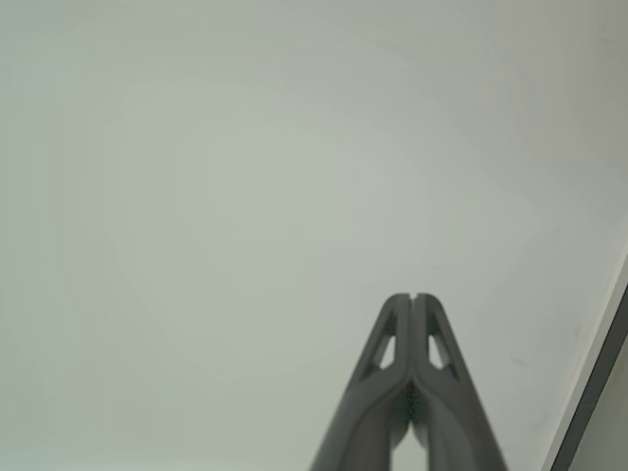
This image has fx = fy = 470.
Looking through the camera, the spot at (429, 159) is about 67.3 cm away.
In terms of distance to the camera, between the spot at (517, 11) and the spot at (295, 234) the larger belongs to the spot at (295, 234).
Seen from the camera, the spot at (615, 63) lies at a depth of 57.4 cm.
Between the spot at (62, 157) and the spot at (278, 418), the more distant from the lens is the spot at (278, 418).
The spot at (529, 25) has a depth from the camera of 57.4 cm.
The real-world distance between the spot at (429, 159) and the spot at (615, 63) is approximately 28.3 cm.
